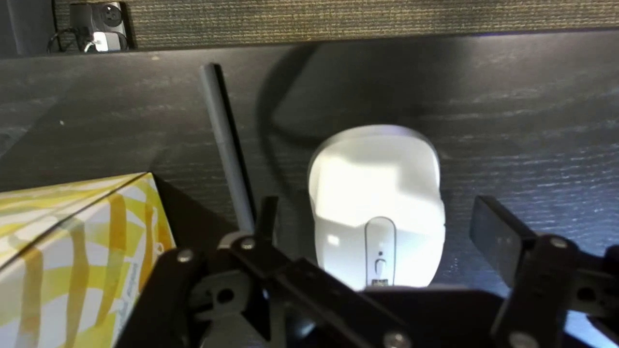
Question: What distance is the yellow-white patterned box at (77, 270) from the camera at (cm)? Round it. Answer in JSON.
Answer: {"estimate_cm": 13}

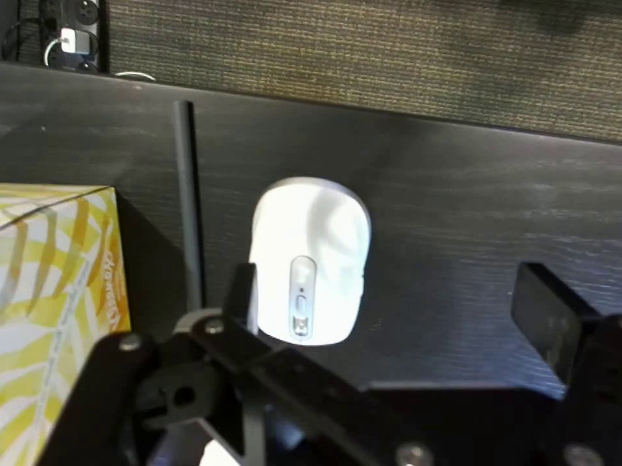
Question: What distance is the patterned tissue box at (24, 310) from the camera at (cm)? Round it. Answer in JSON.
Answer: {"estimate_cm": 19}

